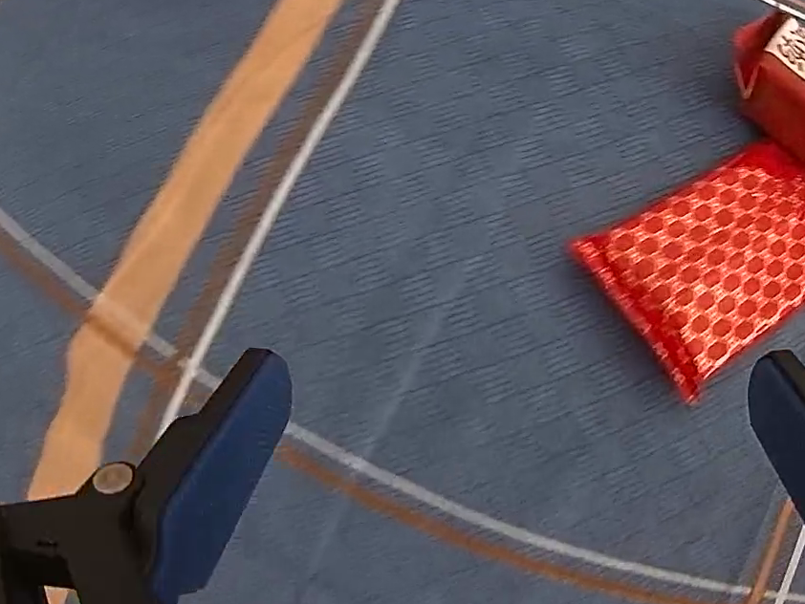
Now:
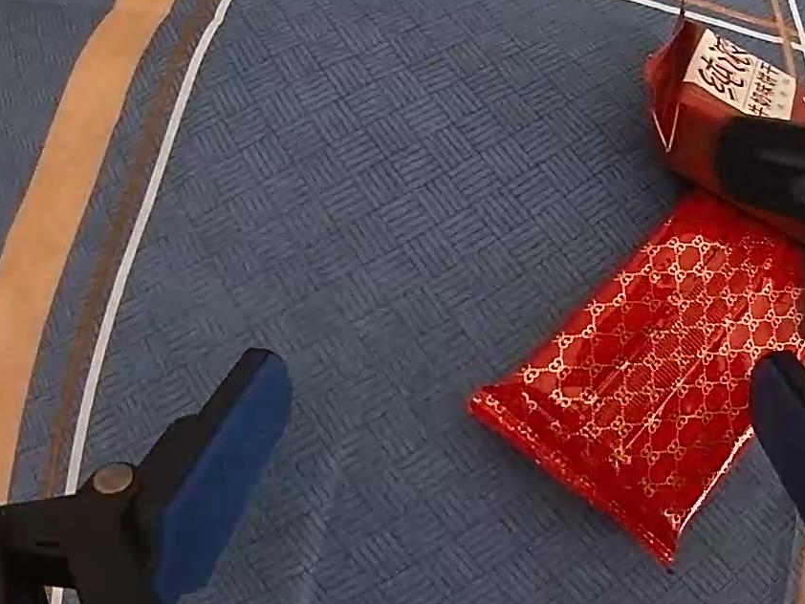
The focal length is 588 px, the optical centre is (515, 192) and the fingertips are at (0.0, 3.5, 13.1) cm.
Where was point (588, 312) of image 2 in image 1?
[667, 202]
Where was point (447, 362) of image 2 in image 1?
[561, 219]
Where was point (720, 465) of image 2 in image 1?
[745, 337]
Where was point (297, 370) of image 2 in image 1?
[450, 204]
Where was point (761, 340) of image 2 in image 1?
[794, 256]
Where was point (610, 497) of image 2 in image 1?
[659, 337]
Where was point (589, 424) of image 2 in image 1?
[653, 278]
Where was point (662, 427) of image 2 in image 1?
[705, 294]
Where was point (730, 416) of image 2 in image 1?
[760, 303]
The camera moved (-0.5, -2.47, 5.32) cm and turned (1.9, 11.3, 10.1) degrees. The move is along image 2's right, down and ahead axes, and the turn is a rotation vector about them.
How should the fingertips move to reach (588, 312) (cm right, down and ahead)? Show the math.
Same point in image 1: (667, 202)
Lens distortion: small
With the camera's turn undone = (667, 202) rotated by (-1.9, -11.3, -10.1) degrees = (550, 205)
Shift in y = 205 - 312 = -107 px
Pixels from centre = 205 - 192 = 13 px
Depth = (focal length * move down - pixels from centre * move ahead) / shift = (588 * (-2.47) - 13 * 5.32) / (-107) = (-1452.36 - 69.16) / (-107) = -1521.52 / (-107) = 14.2 cm
Right of the camera = (x - centre x) * depth / focal length = (588 - 515) * 14.2 / 588 = 1.8 cm
Down from the camera = (y - centre y) * depth / focal length = (312 - 192) * 14.2 / 588 = 2.9 cm
From the fingertips = (right, down, depth) - fingertips = (1.8, 2.9, 14.2) - (0.0, 3.5, 13.1) = (1.8, -0.6, 1.1) cm
Between the fingers? maybe
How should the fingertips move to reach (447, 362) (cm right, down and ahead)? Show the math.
Same point in image 1: (561, 219)
Lens distortion: small
With the camera's turn undone = (561, 219) rotated by (-1.9, -11.3, -10.1) degrees = (451, 240)
Shift in y = 240 - 362 = -122 px
Pixels from centre = 240 - 192 = 48 px
Depth = (focal length * move down - pixels from centre * move ahead) / shift = (588 * (-2.47) - 48 * 5.32) / (-122) = (-1452.36 - 255.36) / (-122) = -1707.72 / (-122) = 14.0 cm
Right of the camera ≈ -1.6 cm
Down from the camera ≈ 4.2 cm
From the fingertips = (right, down, depth) - fingertips = (-1.6, 4.2, 14.0) - (0.0, 3.5, 13.1) = (-1.6, 0.7, 0.9) cm
Between the fingers? maybe
